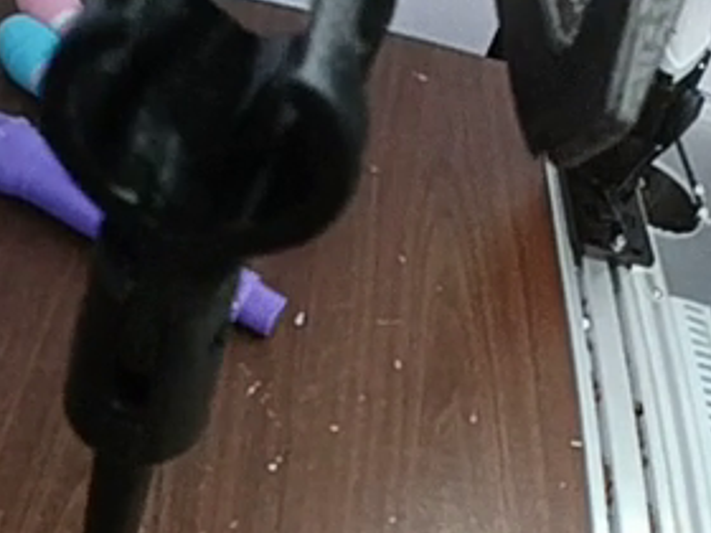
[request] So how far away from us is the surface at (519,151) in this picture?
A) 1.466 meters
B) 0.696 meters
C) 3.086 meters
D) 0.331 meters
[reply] B) 0.696 meters
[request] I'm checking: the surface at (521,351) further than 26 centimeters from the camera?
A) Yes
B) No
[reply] A) Yes
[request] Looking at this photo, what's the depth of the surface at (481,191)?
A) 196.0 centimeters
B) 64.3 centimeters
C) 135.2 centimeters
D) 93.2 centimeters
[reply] B) 64.3 centimeters
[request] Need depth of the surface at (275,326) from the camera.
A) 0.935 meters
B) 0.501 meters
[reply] B) 0.501 meters
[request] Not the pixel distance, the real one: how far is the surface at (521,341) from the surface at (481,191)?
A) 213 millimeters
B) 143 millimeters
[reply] B) 143 millimeters
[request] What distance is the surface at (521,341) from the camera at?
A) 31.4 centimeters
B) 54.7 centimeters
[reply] B) 54.7 centimeters
